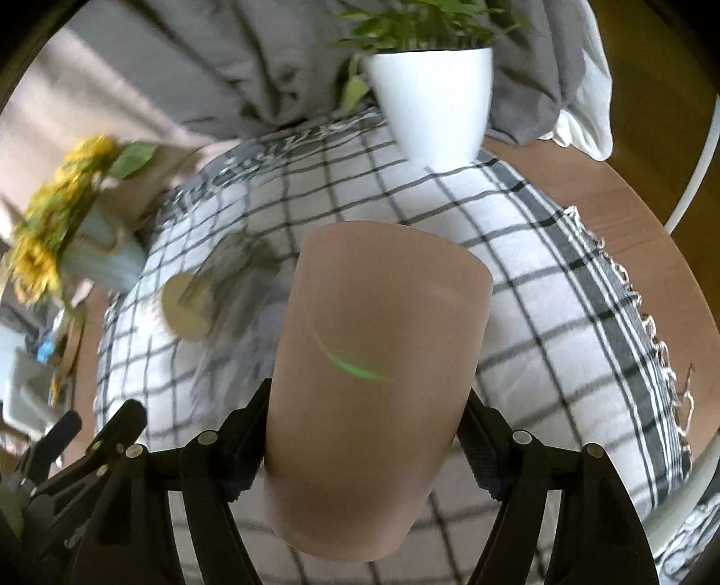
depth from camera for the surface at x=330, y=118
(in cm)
36.8 cm

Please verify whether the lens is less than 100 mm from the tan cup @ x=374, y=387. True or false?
true

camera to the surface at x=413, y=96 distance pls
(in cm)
21.2 cm

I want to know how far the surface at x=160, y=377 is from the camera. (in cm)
25.8 cm

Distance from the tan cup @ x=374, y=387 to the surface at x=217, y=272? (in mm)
214 mm

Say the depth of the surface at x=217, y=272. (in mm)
228 mm

